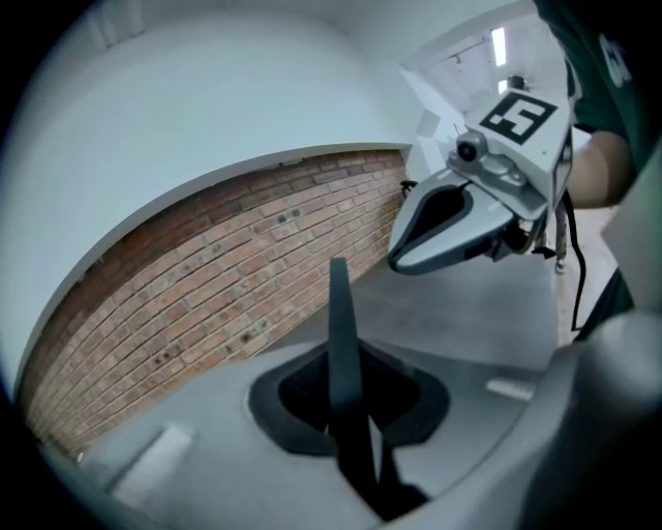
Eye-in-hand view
I'm trying to figure out if the spot at (219, 275) or the spot at (326, 189) is closer to the camera. Which? Tell me briefly. Should be the spot at (219, 275).
Measure the straight-line distance from the spot at (341, 141) to the spot at (426, 175). Measure in meters. Tell me briefly. ~0.794 m
Would you say the spot at (446, 327) lies more than 0.5 m from where the camera is? No.
Order the spot at (426, 175) and the spot at (341, 141) by distance to the camera: which is closest? Tell me briefly. The spot at (341, 141), it seems.
Find the depth of the spot at (203, 194). Measure in meters. Tell me briefly. Looks like 0.466 m.
If I drew a straight line from the spot at (326, 189) to the spot at (249, 294), how long would it be, in meters? Tell me briefly. My estimate is 0.607 m.
